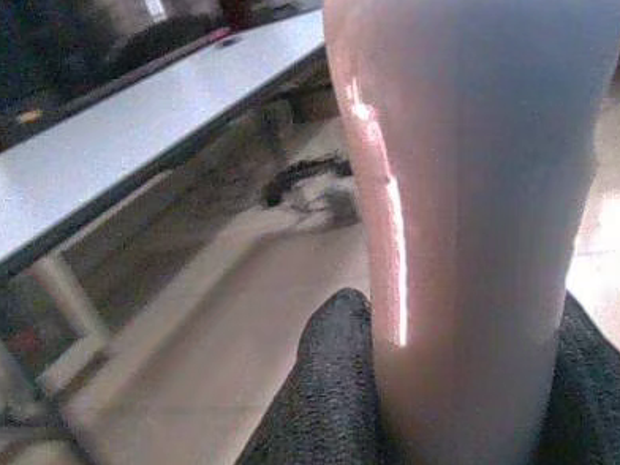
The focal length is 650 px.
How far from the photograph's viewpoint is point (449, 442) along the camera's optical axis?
0.211 feet

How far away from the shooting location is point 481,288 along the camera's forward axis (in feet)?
0.193

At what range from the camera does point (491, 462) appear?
2.51 inches

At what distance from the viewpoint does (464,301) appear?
0.195ft

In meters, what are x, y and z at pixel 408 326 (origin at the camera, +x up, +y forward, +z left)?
(-0.009, 0.063, -0.010)

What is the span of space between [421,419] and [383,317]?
0.012 metres

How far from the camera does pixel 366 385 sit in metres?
0.069

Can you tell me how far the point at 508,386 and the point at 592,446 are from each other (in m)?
0.013

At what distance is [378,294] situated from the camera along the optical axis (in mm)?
65

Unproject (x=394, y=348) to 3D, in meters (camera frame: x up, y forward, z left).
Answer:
(-0.012, 0.065, -0.009)

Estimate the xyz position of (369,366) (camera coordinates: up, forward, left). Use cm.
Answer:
(-1.5, 7.0, -0.7)

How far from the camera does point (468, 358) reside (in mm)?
61

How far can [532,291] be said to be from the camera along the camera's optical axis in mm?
60

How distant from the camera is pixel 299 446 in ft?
0.206
